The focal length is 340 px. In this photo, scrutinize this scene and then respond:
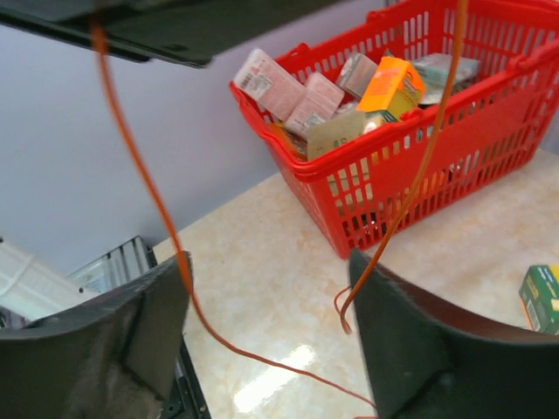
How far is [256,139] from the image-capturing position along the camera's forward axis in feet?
2.512

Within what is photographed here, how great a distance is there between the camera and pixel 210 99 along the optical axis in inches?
26.37

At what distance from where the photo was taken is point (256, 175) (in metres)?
0.819

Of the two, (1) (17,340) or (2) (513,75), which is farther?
(2) (513,75)

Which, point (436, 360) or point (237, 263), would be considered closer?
point (436, 360)

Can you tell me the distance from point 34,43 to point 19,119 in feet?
0.399

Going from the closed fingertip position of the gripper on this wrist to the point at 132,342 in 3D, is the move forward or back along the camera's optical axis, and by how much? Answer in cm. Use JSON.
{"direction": "back", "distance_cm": 6.3}

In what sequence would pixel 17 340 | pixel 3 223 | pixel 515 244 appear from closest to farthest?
1. pixel 17 340
2. pixel 515 244
3. pixel 3 223

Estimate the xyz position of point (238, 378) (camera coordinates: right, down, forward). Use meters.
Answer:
(-0.059, 0.236, 0.483)

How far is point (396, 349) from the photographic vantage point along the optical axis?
0.095 m

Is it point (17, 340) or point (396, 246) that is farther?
point (396, 246)

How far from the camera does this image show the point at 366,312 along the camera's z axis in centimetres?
12.4

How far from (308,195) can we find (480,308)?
0.276m

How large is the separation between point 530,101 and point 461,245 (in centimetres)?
22.2

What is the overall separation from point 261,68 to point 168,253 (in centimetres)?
40.3

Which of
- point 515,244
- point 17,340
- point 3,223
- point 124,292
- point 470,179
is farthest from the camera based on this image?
point 3,223

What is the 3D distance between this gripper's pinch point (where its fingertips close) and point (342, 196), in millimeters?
308

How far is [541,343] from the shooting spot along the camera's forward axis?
44mm

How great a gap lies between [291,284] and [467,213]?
0.314m

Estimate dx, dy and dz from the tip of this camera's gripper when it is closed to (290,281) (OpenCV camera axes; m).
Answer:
(0.022, 0.095, 0.421)

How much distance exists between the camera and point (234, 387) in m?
0.476

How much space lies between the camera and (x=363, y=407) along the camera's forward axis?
0.415 m

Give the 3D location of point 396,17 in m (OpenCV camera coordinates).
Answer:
(0.214, -0.359, 0.622)

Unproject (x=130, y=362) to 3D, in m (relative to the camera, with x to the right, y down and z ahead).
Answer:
(-0.038, 0.038, 0.086)

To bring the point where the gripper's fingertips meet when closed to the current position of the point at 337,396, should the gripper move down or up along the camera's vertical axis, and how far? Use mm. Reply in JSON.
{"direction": "down", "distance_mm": 214}

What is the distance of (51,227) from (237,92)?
17.62 inches

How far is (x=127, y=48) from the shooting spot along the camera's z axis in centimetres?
7.7
